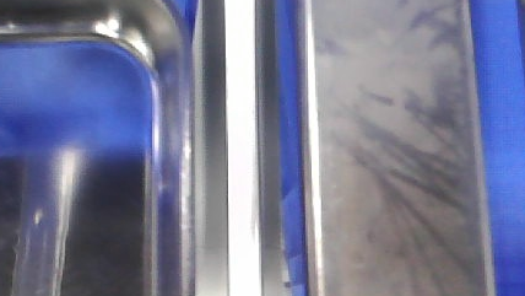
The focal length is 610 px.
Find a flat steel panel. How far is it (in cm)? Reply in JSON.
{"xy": [399, 219], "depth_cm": 12.1}
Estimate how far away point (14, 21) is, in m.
0.14
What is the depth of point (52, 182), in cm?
16.5
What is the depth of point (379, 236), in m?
0.12
